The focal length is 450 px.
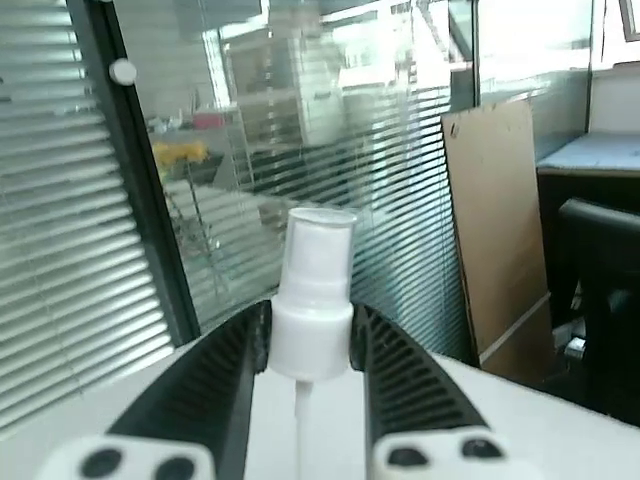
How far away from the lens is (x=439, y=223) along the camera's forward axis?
124.9 centimetres

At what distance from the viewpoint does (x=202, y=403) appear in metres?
0.09

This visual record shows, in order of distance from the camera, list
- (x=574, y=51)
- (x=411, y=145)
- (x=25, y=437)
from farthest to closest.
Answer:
(x=574, y=51)
(x=411, y=145)
(x=25, y=437)

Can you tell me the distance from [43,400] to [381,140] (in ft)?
2.65

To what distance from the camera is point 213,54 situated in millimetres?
747

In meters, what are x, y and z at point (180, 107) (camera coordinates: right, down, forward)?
(-0.213, -0.201, 0.722)

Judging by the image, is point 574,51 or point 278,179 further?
point 574,51

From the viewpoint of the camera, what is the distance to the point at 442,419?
8.6 cm

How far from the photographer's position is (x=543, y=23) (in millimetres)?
1470

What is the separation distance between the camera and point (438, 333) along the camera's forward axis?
1.32 meters

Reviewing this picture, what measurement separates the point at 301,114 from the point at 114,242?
0.42 metres

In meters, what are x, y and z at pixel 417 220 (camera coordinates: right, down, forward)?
(0.267, -0.035, 1.178)

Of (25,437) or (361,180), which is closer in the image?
(25,437)

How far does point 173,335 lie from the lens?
2.485 ft

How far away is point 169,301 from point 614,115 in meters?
1.94

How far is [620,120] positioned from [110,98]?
1.97 m

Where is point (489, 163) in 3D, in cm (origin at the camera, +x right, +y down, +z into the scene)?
(42.0, -16.9, 109.3)

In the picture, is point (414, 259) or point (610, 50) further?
point (610, 50)

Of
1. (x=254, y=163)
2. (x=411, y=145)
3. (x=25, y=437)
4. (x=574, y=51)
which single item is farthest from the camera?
(x=574, y=51)

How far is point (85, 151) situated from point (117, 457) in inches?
25.42

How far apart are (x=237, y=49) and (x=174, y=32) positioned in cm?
11.4

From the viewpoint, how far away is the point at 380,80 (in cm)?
101.6

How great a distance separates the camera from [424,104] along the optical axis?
44.58 inches
